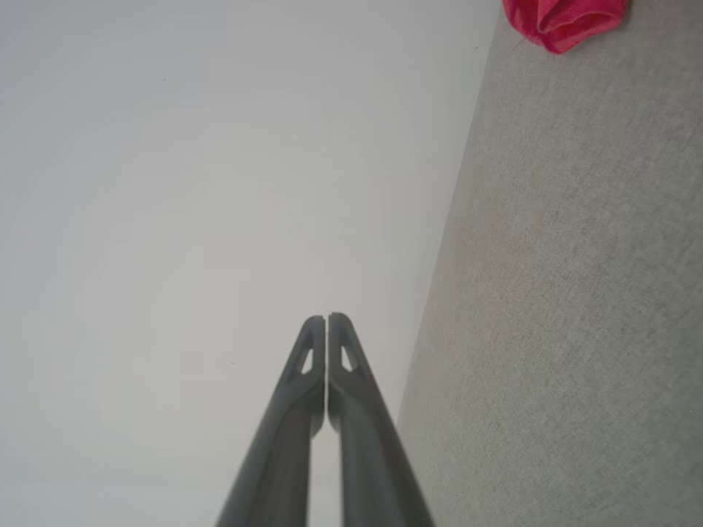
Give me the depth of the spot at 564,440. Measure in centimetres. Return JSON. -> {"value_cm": 20.4}
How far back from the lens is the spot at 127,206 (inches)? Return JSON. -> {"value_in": 18.0}
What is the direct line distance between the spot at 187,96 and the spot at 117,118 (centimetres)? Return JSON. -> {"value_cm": 9.3}
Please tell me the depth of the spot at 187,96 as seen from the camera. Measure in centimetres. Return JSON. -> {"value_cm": 42.0}
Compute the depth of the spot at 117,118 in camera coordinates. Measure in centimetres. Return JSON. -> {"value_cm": 41.7}
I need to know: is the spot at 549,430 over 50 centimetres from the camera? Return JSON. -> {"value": false}
